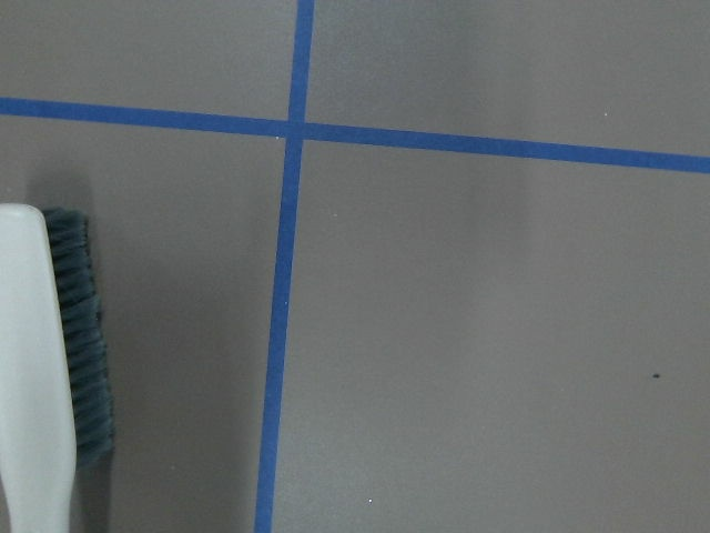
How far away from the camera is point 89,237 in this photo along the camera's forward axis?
0.300 meters

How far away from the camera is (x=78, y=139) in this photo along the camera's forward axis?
0.299 meters

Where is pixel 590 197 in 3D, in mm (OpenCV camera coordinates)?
(141, -41, 308)

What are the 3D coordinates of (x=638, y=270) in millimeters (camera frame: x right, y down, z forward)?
(170, 3, 309)

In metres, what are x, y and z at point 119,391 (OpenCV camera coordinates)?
(-0.139, 0.074, 0.301)

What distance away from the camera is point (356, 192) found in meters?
0.304

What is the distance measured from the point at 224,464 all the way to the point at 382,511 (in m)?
0.097

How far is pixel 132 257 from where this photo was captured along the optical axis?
0.300 metres

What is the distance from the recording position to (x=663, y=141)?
0.309m

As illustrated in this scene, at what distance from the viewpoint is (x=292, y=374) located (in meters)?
0.303

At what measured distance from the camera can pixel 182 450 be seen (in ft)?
0.989

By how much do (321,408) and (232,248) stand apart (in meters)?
0.108

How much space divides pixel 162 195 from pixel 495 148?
0.199m

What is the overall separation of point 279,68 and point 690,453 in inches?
13.38

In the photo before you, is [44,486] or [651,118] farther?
[651,118]

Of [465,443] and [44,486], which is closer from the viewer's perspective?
[44,486]

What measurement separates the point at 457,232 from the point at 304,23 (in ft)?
0.501

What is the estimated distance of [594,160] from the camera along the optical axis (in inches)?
12.11

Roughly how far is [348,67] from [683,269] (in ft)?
0.773

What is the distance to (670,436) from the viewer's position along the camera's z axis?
31.1cm
